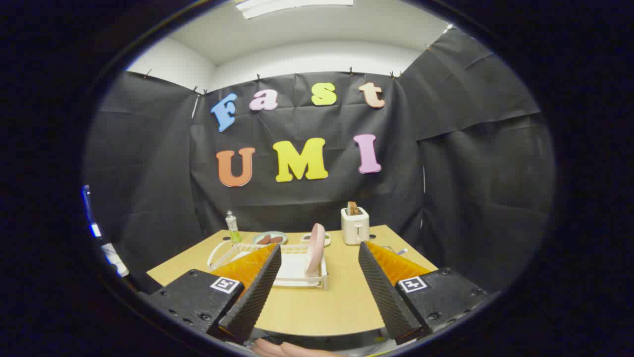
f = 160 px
### Let me know the depth of pixel [318, 125].
98 centimeters

### Let me know the depth of the white toaster near [354, 225].
68 centimeters

### Let me know the depth of pixel [219, 190].
95 centimeters

### Let me know the depth of the small bottle near [232, 227].
71 centimeters

### Let me know the depth of the white dish rack near [296, 270].
48 centimeters

